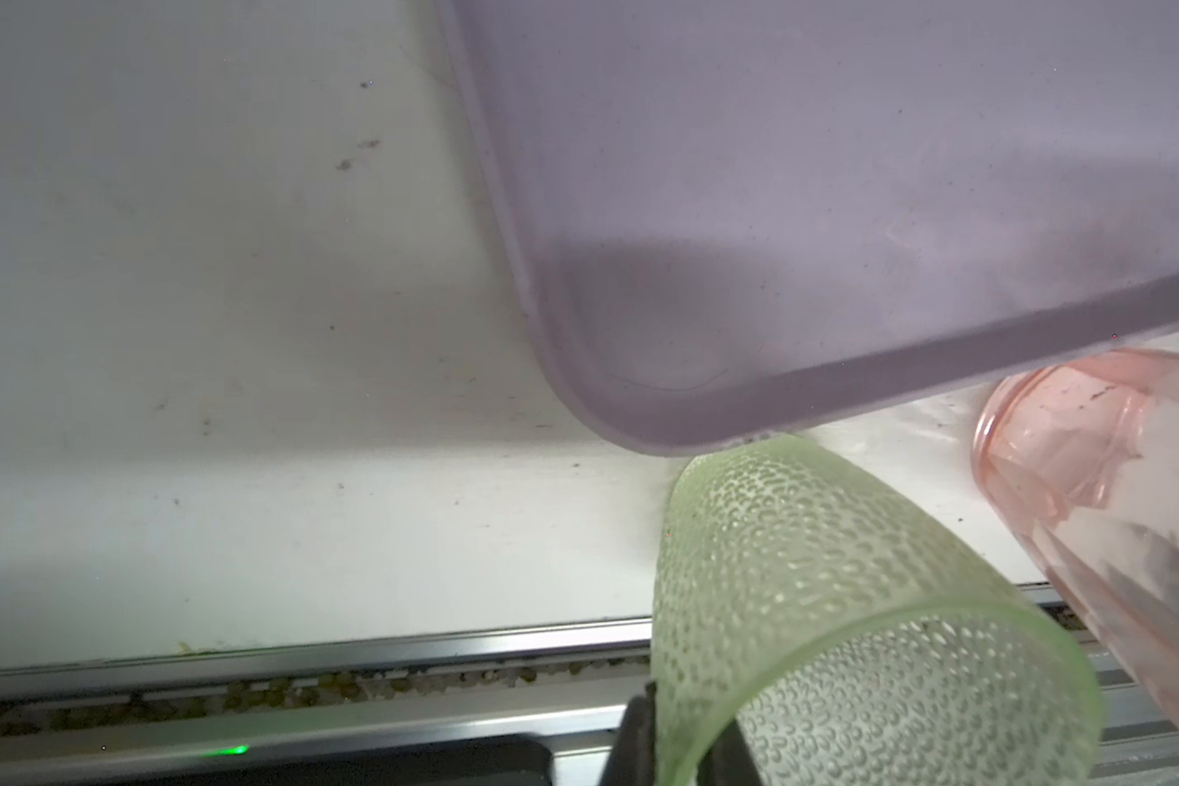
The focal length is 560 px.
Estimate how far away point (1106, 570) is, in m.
0.118
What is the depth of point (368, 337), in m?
0.126
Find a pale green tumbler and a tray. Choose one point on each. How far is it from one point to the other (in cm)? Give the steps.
Pale green tumbler: pixel (907, 690), depth ≈ 12.3 cm
Tray: pixel (873, 162), depth ≈ 12.4 cm
Difference across the image ≈ 10.8 cm
Depth difference = 12.4 − 12.3 = 0.1 cm
Straight-line distance = √(difference across the image² + depth difference²) = √(10.8² + 0.1²) = 10.8 cm
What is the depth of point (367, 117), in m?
0.111
